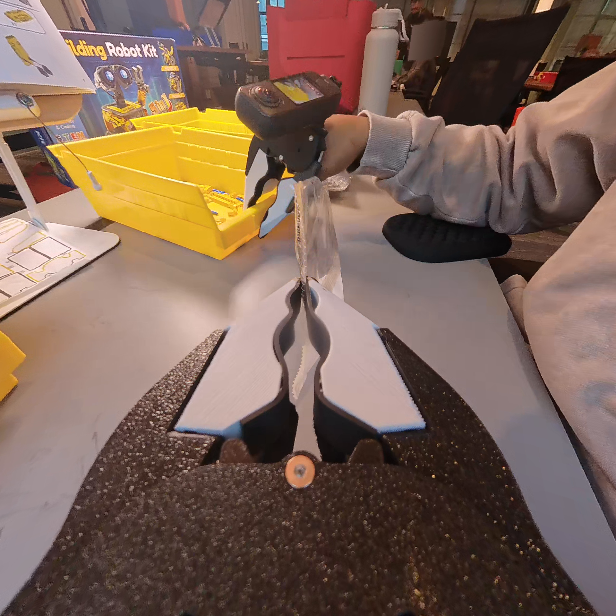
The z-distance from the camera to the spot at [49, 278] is 30.5 centimeters.
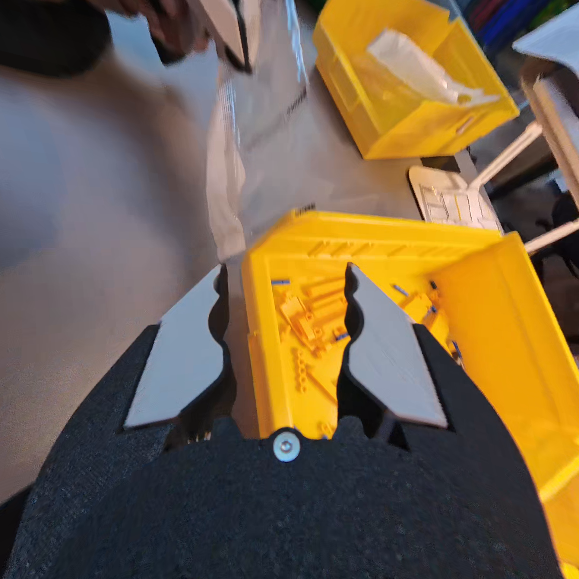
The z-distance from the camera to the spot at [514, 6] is 307.2 centimeters.
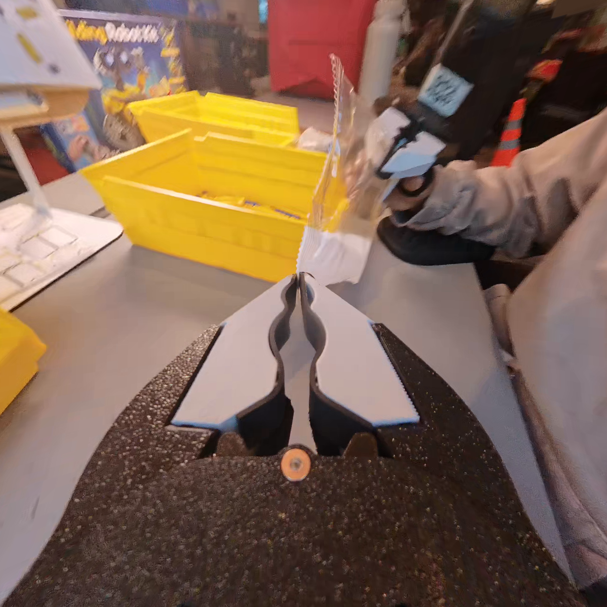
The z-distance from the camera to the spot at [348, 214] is 17.1 centimeters.
